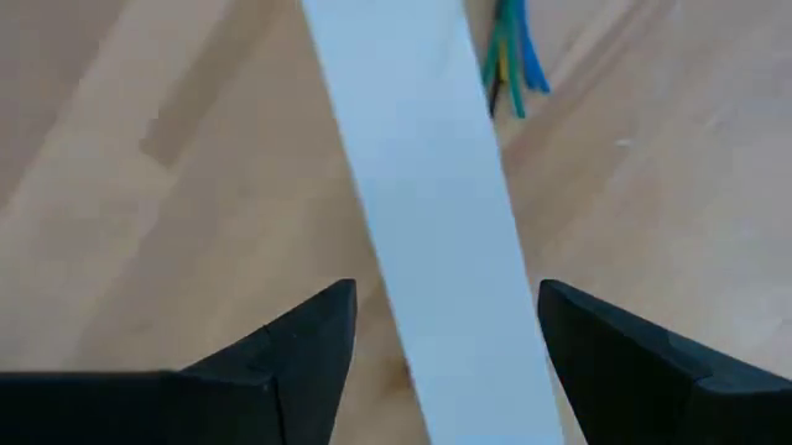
Moving straight along its axis, the tool tip reaches the level of the flat white strip after 4.0 cm.
In the tool frame, the up-or-down offset from the tool line to the flat white strip is 0.7 cm up.
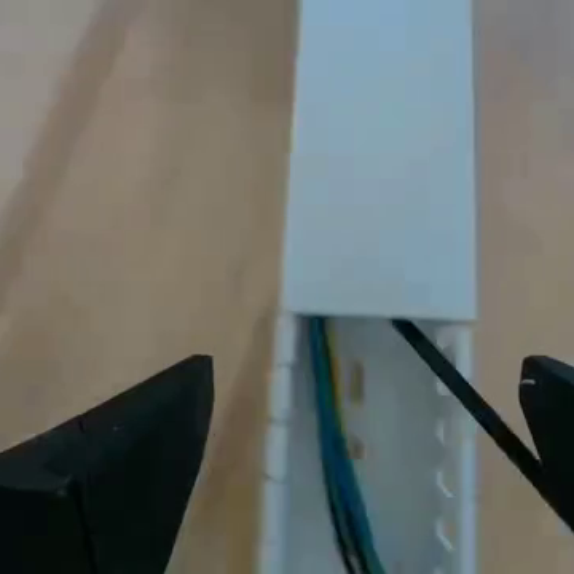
Moving straight along its axis, the tool tip reaches the level of the flat white cover at (x=383, y=160) after 4.8 cm.
In the tool frame, the up-or-down offset from the tool line to the flat white cover at (x=383, y=160) is 4.1 cm up.
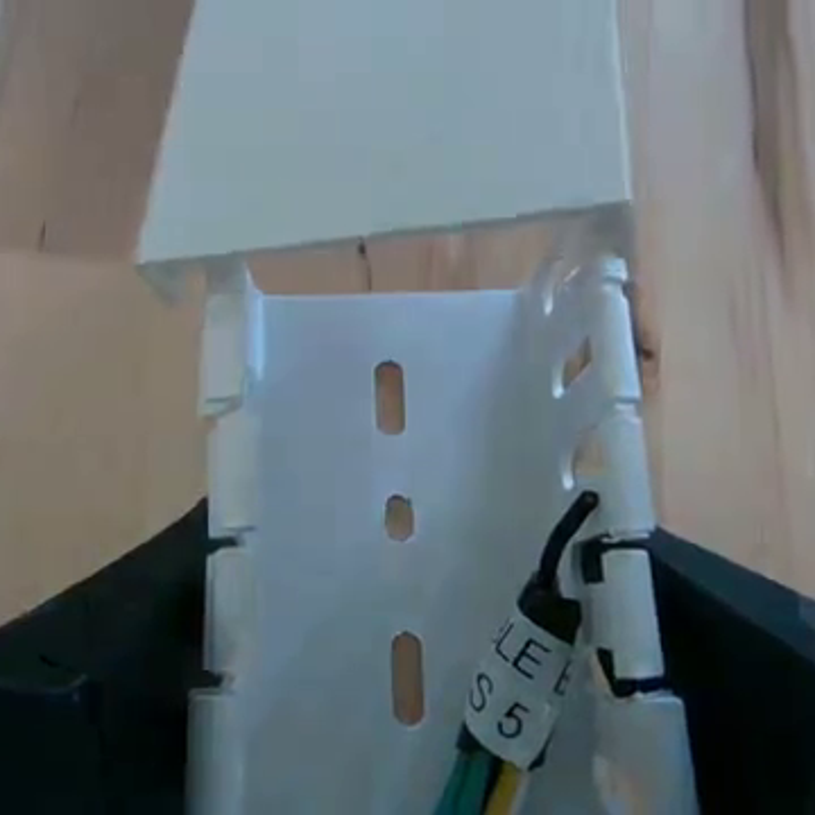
In the tool frame, the up-or-down offset from the tool line to the slotted white plastic duct at (x=390, y=521) is 0.6 cm up.
